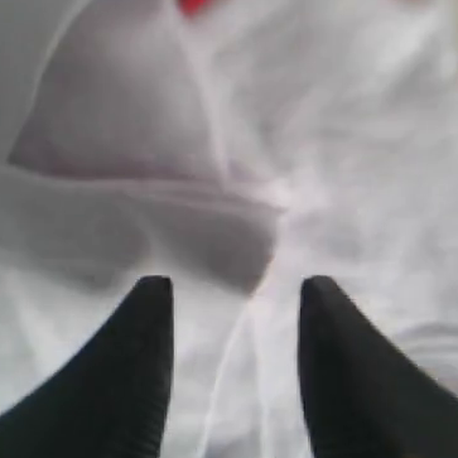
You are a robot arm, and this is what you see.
how far the white cloth seen at (362, 150) from gripper fingers
Answer: 4cm
